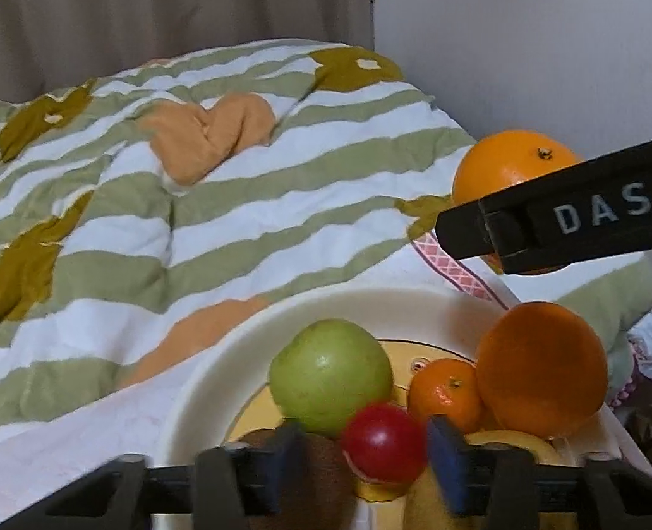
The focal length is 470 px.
Input: How much distance separates the camera from the point at x=164, y=160 (inches)?
Output: The camera is 25.3 inches from the point at x=164, y=160.
Input: In this image, is the point at x=96, y=259 over 30 inches away from the camera? Answer yes or no.
Output: No
Input: So how far away from us is the point at x=306, y=132 in this picture (inches)?
Output: Looks like 28.9 inches.
Input: What's the length of the vector from the point at x=306, y=132 to the point at x=96, y=259 (inches)?
Output: That's roughly 15.2 inches.
Input: Which is farther from the spot the photo was taken from, the point at x=165, y=97 or the point at x=607, y=21?
Output: I think the point at x=165, y=97.
